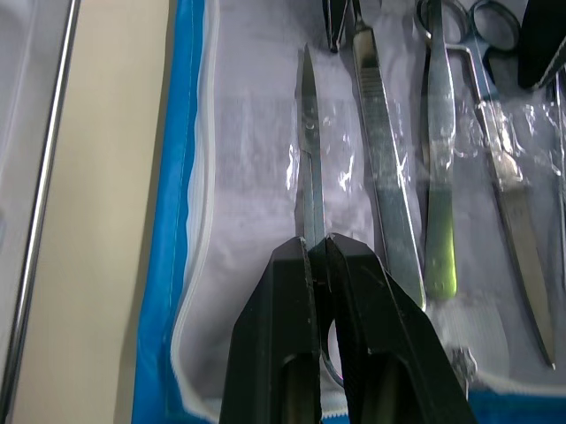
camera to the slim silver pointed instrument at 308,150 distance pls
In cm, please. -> 11.6
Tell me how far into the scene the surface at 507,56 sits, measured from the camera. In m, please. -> 0.131
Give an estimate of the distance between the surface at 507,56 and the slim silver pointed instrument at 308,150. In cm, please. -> 8.7
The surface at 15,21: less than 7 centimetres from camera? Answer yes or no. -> No
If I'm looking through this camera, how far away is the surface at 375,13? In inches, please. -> 5.2
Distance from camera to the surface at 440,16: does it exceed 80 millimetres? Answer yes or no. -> Yes
